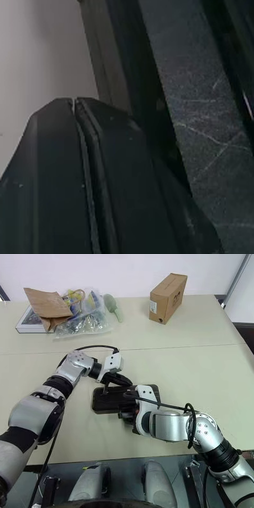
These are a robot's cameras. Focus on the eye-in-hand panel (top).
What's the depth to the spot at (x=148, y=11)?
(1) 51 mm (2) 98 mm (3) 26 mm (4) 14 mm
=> 2
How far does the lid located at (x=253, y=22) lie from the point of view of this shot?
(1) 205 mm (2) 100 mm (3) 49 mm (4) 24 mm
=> 2
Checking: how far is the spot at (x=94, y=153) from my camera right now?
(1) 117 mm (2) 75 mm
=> 2
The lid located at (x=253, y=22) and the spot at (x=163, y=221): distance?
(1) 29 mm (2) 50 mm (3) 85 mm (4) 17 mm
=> 2
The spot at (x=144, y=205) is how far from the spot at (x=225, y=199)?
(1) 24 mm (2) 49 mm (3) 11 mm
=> 1
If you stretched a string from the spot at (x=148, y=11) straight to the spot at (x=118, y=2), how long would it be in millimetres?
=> 6 mm
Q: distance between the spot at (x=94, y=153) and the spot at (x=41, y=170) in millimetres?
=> 9 mm
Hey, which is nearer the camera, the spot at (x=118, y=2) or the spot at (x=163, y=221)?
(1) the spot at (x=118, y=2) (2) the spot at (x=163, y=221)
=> 2
